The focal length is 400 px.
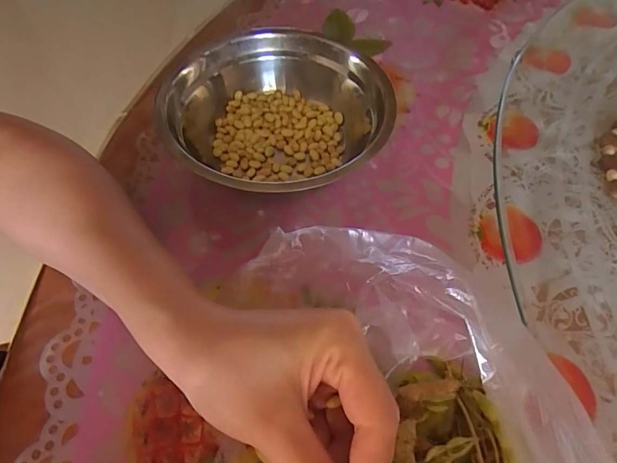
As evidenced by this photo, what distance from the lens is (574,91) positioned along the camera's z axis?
0.362m

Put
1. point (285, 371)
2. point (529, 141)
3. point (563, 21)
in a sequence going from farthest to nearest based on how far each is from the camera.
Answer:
point (563, 21)
point (529, 141)
point (285, 371)

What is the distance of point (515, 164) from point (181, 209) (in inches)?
10.41

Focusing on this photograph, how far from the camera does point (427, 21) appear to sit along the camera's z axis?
17.13 inches

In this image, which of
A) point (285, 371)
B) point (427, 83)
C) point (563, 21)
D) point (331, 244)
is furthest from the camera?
point (563, 21)

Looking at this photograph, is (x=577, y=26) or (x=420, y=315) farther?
(x=577, y=26)

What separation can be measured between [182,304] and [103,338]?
0.101m

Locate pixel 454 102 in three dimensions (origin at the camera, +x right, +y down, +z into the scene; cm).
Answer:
(13.5, -11.9, 37.1)

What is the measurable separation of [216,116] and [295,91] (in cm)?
7.2

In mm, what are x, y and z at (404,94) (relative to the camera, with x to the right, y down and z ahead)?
(90, -128, 377)

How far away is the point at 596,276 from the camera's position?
27.2 cm

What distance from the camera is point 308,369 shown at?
0.539ft

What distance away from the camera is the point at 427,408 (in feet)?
0.680

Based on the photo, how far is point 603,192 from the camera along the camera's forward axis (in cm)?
30.5

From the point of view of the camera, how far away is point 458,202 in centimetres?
31.1

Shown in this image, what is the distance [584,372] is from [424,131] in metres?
0.217

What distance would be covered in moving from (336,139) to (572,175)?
0.190m

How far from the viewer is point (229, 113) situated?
34.4cm

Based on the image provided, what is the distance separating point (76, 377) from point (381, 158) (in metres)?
0.264

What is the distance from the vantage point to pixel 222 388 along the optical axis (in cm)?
16.0

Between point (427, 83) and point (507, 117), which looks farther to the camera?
point (427, 83)

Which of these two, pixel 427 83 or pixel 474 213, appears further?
pixel 427 83

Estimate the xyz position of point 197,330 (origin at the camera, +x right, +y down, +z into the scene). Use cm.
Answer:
(-4.9, 4.4, 17.7)
